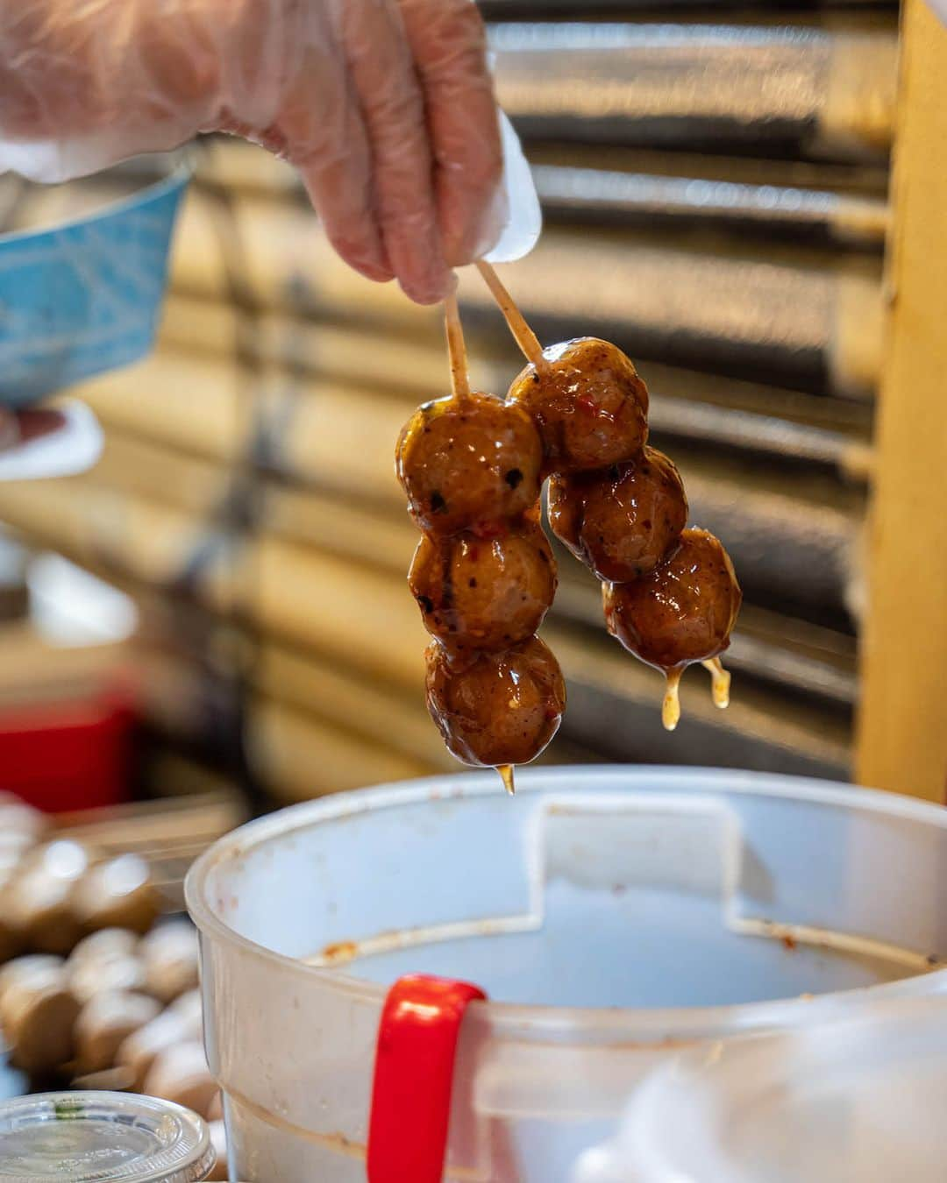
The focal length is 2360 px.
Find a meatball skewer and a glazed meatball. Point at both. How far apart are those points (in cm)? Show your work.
Meatball skewer: pixel (480, 570), depth ≈ 52.7 cm
Glazed meatball: pixel (469, 463), depth ≈ 52.2 cm
Offset in the image plane ≈ 2.4 cm
Depth offset = 52.7 - 52.2 = 0.5 cm
Distance = sqrt(offset in the image plane^2 + depth offset^2) = sqrt(2.4^2 + 0.5^2) = 2.5 cm
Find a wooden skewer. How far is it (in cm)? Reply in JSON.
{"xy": [456, 348], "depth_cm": 53.2}
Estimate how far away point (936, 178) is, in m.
0.689
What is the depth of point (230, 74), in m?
0.576
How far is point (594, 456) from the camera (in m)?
0.541
